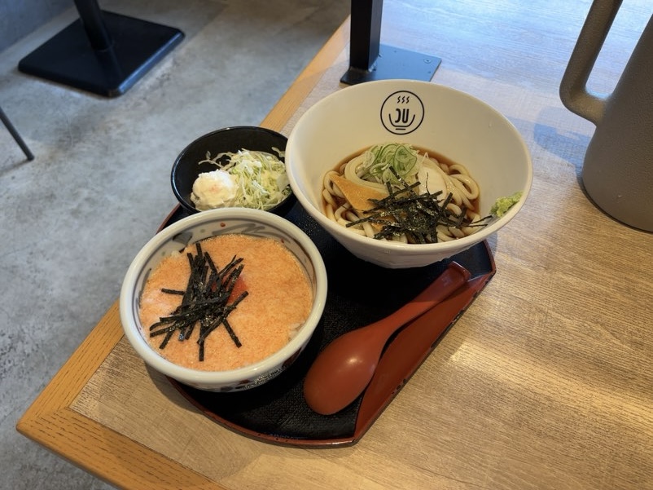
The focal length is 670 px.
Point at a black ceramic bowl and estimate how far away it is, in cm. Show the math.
Pixel: (216, 147)
Edge pixels: (171, 176), (287, 140)
Apparent size = sqrt((287 - 171)^2 + (176 - 140)^2) = 121 px
Actual size ≈ 11.7 cm
Depth = focal length * actual size / apparent size = 670 * 11.7 / 121 = 64.8 cm
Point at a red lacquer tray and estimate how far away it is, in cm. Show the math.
Pixel: (341, 316)
Edge pixels: (238, 431), (485, 243)
Apparent size = sqrt((485 - 238)^2 + (431 - 243)^2) = 310 px
Actual size ≈ 24.9 cm
Depth = focal length * actual size / apparent size = 670 * 24.9 / 310 = 53.8 cm
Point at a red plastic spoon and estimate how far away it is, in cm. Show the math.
Pixel: (367, 348)
Edge pixels: (307, 402), (462, 267)
Apparent size = sqrt((462 - 307)^2 + (402 - 267)^2) = 206 px
Actual size ≈ 15.8 cm
Depth = focal length * actual size / apparent size = 670 * 15.8 / 206 = 51.4 cm
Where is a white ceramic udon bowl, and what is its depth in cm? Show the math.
Pixel: (413, 126)
Edge pixels: (286, 146), (530, 163)
Apparent size = sqrt((530 - 286)^2 + (163 - 146)^2) = 245 px
Actual size ≈ 21.8 cm
Depth = focal length * actual size / apparent size = 670 * 21.8 / 245 = 59.6 cm
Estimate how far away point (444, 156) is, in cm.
62.1
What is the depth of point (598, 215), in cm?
63.7
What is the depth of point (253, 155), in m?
0.651
